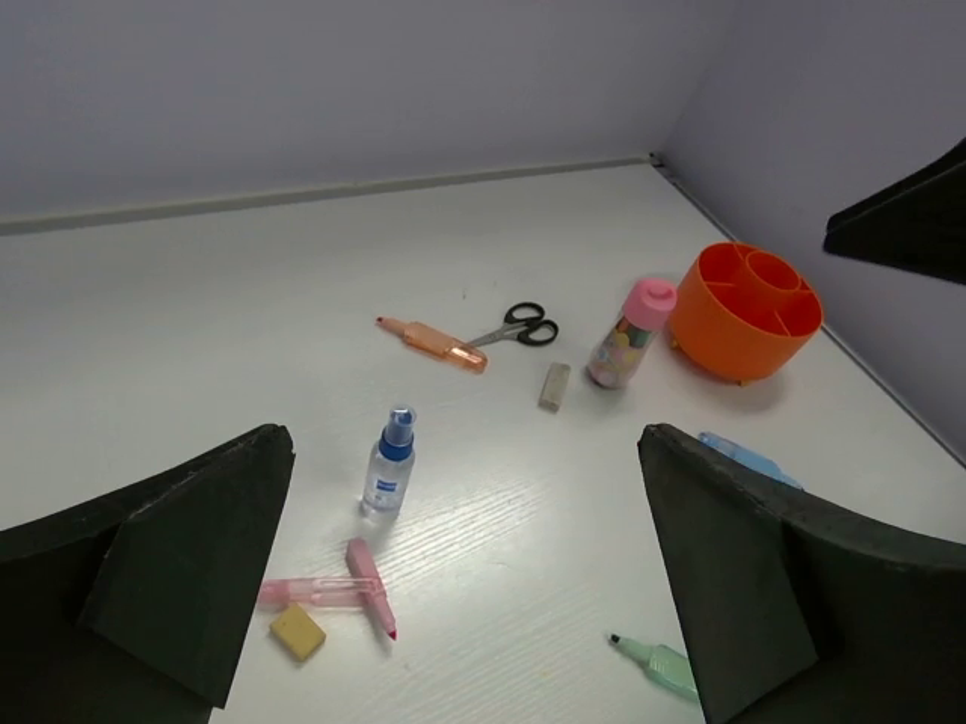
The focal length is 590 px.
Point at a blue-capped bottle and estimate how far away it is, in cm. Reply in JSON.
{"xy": [394, 456], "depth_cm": 39.7}
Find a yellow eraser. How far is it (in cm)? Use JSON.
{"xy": [293, 626], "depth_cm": 39.0}
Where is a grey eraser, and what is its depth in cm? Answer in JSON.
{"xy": [554, 385], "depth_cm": 58.6}
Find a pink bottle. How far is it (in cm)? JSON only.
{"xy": [615, 361], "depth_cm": 57.2}
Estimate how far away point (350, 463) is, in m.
0.484
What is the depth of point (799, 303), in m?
0.638
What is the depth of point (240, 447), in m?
0.123
